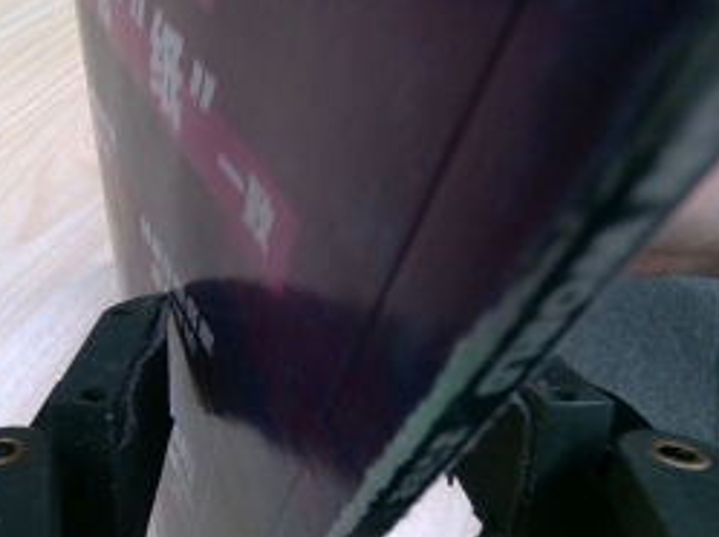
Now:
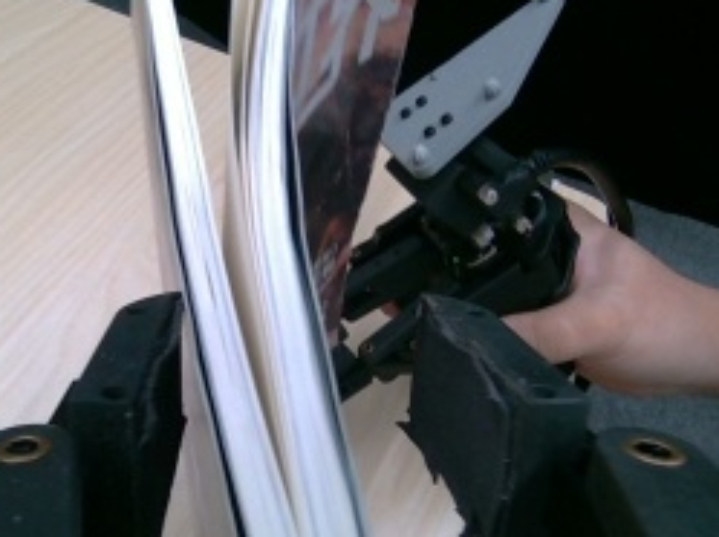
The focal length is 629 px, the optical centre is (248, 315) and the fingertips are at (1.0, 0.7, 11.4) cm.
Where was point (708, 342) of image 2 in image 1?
out of view
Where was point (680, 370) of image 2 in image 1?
[707, 232]
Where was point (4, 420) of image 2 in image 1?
out of view
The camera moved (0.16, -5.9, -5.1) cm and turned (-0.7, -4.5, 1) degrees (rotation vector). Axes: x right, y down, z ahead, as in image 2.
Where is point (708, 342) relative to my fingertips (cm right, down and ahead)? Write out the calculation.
In image 1: out of view, so can't triangulate
Depth ≈ 25.7 cm
Right of the camera ≈ 19.0 cm
Down from the camera ≈ 1.1 cm
From the fingertips = (right, down, depth) - fingertips = (19.0, 1.1, 25.7) - (1.0, 0.7, 11.4) = (18.0, 0.4, 14.3) cm
Between the fingers? no
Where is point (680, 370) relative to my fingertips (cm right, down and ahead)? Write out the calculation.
In image 1: (707, 232)
Lens distortion: small
Without the rotation = (707, 232) rotated by (0.7, 4.5, -1) degrees = (787, 210)
Disparity in y = 210 - 370 = -160 px
Pixels from centre = 210 - 315 = -105 px
Depth = (focal length · move down - pixels from centre · move ahead) / disparity = (629 · (-5.9) - (-105) · (-5.1)) / (-160) = (-3711.1 - 535.5) / (-160) = -4246.6 / (-160) = 26.5 cm
Right of the camera ≈ 18.4 cm
Down from the camera ≈ 2.4 cm
From the fingertips = (right, down, depth) - fingertips = (18.4, 2.4, 26.5) - (1.0, 0.7, 11.4) = (17.4, 1.7, 15.1) cm
Between the fingers? no
